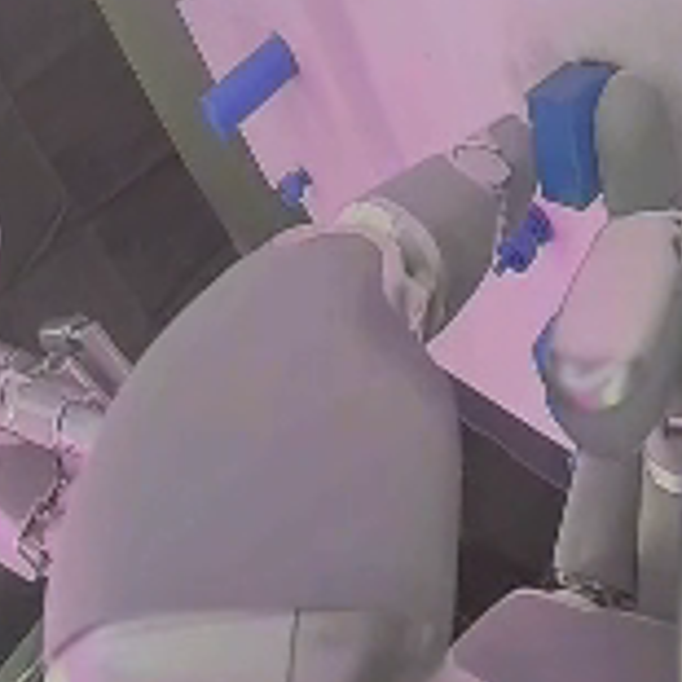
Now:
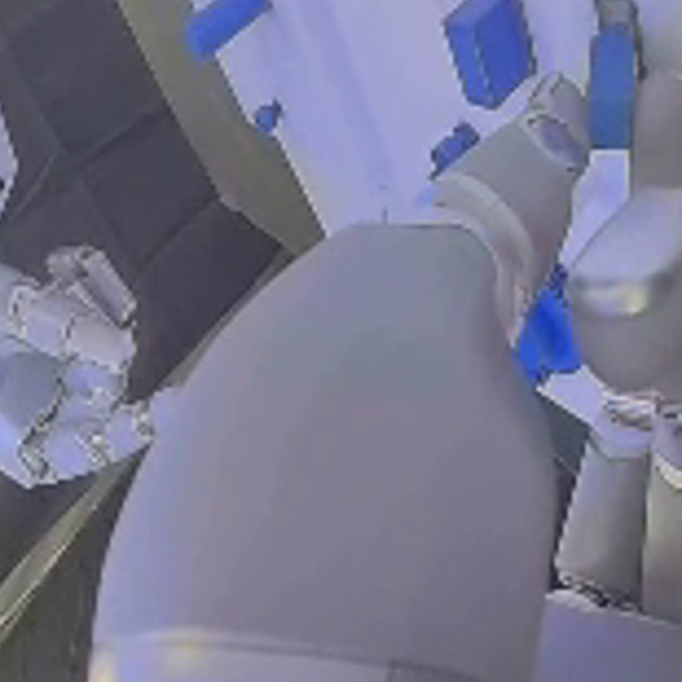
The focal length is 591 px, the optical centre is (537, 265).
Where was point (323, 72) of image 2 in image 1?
[362, 147]
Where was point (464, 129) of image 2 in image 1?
[535, 216]
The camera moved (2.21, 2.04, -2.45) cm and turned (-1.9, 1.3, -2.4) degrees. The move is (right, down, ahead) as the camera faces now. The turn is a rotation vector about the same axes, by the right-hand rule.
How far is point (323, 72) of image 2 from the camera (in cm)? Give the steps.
Same point in image 1: (362, 147)
Lens distortion: too large to triangulate
Depth ~ 24.1 cm
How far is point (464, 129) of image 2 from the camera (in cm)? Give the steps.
Same point in image 1: (535, 216)
Lens distortion: too large to triangulate
Depth ~ 20.9 cm
